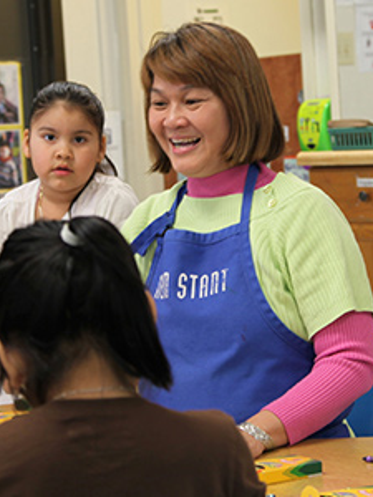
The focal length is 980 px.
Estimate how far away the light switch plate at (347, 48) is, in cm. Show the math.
Edge pixels: (345, 31), (346, 65)
Actual size ≈ 15.1 cm
Apparent size = sqrt((346 - 345)^2 + (65 - 31)^2) = 34 px
Depth = focal length * actual size / apparent size = 980 * 15.1 / 34 = 435.2 cm
